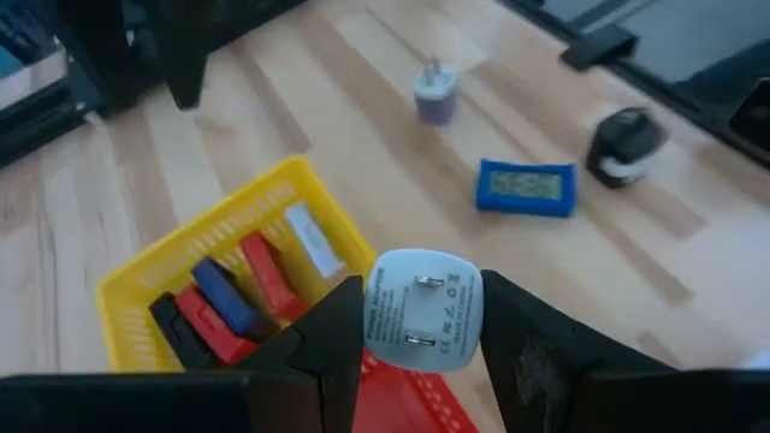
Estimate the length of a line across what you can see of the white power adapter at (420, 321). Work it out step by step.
Physical size ≈ 2.9 cm
Opposite edges: (414, 370), (431, 251)
Size in the image = sqrt((431 - 414)^2 + (370 - 251)^2) = 120 px
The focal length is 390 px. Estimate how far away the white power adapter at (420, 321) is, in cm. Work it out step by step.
Distance from the camera = focal length * physical size / size in the image = 390 * 2.9 / 120 = 9.4 cm
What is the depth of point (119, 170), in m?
0.38
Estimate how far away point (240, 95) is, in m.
0.40
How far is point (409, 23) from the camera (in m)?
0.40
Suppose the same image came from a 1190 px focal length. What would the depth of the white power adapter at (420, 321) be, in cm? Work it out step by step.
Distance from the camera = focal length * physical size / size in the image = 1190 * 2.9 / 120 = 28.8 cm
